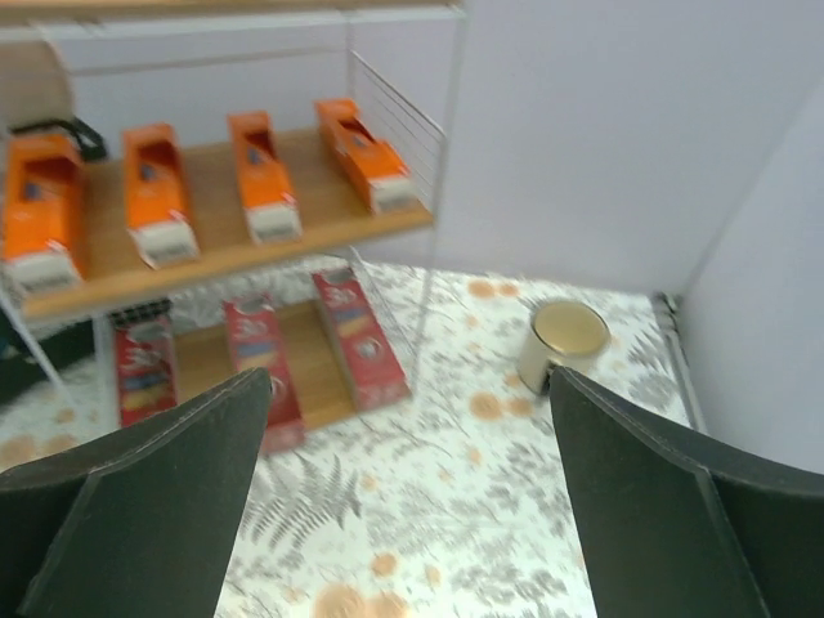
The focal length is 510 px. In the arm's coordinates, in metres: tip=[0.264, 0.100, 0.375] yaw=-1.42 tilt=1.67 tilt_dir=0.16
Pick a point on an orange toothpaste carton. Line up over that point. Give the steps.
Orange toothpaste carton: pixel (267, 193)
Spot straight below the gripper: below the picture
Offset right in the picture ≈ -0.098 m
Offset up in the picture ≈ 0.223 m
Picture right, in the arm's axes = (cos(yaw), sin(yaw)) = (cos(-1.42), sin(-1.42)) = (0.150, -0.989)
Picture up, in the arm's axes = (-sin(yaw), cos(yaw)) = (0.989, 0.150)
Move = offset right × picture right + offset up × picture up = -0.098 × (0.150, -0.989) + 0.223 × (0.989, 0.150) = (0.206, 0.130) m
Target = tip + move = (0.264, 0.100) + (0.206, 0.130) = (0.470, 0.230) m
Length of the move = √(0.206² + 0.130²) = 0.244 m
Lined up already (within 0.02 m)? 0.244 ≥ 0.02, so no
